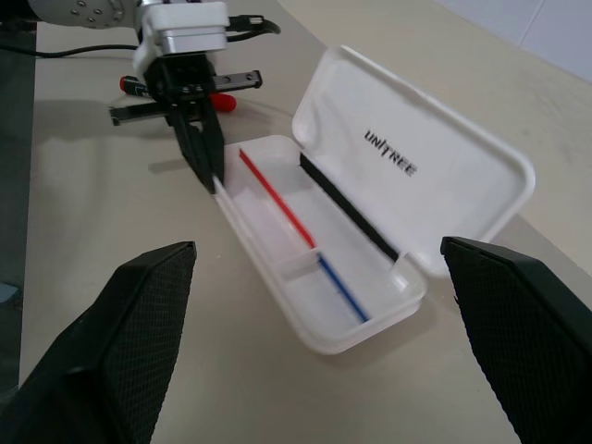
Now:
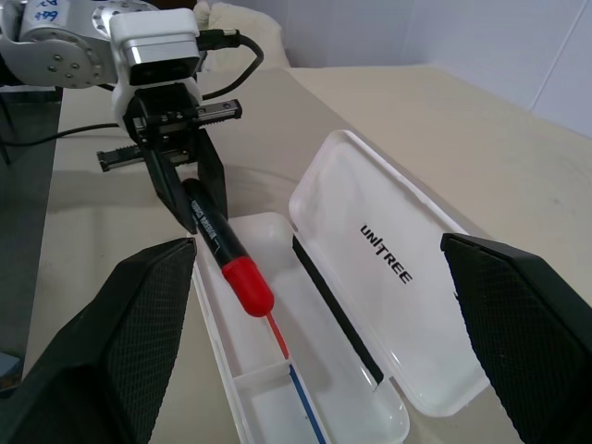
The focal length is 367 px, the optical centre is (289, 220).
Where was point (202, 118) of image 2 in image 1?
moved
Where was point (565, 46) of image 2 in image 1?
out of view
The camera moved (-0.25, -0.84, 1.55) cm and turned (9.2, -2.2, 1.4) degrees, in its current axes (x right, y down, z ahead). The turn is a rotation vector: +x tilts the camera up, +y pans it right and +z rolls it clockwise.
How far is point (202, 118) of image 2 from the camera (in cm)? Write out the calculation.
In image 1: it moved, so can't triangulate
Depth by eye ≈ 24.6 cm
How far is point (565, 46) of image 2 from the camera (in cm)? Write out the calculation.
In image 1: out of view, so can't triangulate
Depth by eye ≈ 65.5 cm
